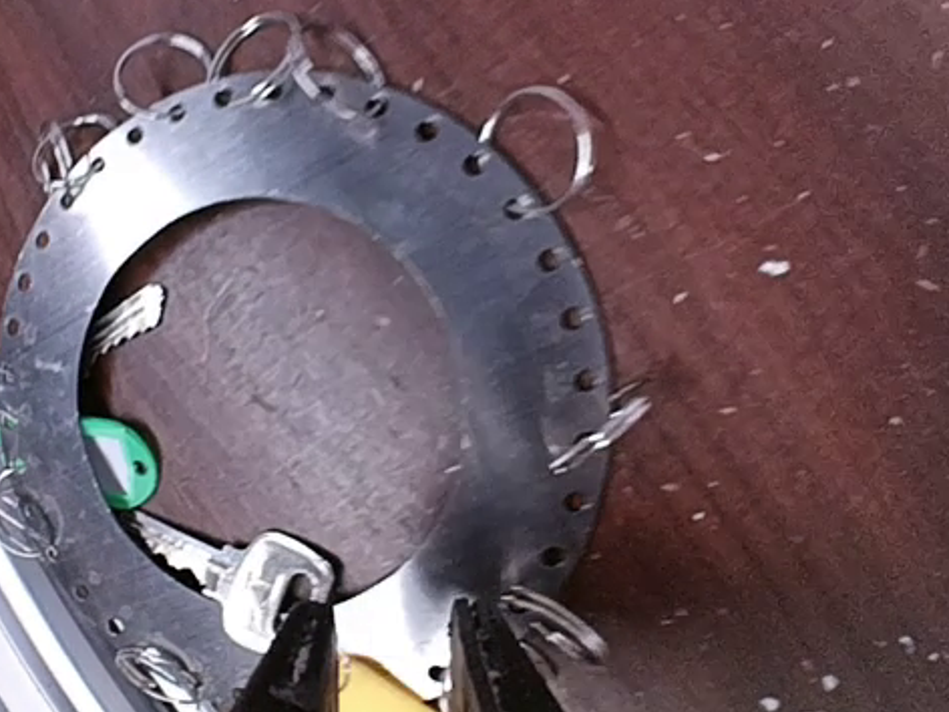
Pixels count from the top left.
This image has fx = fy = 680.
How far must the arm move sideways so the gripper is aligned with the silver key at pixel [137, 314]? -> 5.6 cm left
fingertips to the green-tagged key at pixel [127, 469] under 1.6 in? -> no
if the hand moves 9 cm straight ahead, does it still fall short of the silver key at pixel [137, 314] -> no
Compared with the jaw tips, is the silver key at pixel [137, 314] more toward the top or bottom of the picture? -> top
